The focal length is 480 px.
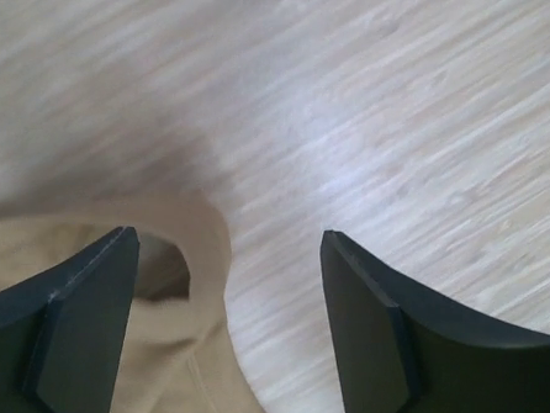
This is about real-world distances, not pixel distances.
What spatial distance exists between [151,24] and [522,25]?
176mm

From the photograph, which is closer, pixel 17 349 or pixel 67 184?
pixel 17 349

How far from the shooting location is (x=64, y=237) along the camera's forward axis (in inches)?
8.38

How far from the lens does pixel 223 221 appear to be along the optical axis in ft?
0.742

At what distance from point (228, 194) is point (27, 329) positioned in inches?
6.10

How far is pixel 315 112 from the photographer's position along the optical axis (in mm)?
225

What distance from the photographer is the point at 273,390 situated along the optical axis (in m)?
0.252

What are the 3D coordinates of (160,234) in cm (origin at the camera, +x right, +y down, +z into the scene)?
(-5.0, 1.2, 20.9)

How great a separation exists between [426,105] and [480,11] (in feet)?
0.165

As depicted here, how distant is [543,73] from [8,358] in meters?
0.261

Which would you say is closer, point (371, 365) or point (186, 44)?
point (371, 365)

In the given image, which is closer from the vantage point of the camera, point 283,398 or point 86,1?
point 86,1

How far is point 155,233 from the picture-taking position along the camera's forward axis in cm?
20.9

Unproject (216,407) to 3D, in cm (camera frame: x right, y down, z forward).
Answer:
(-3.0, 10.2, 24.7)

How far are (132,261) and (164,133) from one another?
0.085m

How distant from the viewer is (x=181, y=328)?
0.222 m

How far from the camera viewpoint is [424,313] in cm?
8.6

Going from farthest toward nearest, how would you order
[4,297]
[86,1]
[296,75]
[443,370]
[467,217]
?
1. [467,217]
2. [296,75]
3. [86,1]
4. [4,297]
5. [443,370]

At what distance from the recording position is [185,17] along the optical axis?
8.00 inches

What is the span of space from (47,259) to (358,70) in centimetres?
16.7

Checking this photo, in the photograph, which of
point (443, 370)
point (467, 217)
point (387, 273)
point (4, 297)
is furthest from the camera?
point (467, 217)

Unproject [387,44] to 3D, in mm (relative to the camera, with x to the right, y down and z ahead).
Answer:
(52, -75, 225)

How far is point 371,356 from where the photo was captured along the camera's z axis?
0.099 metres
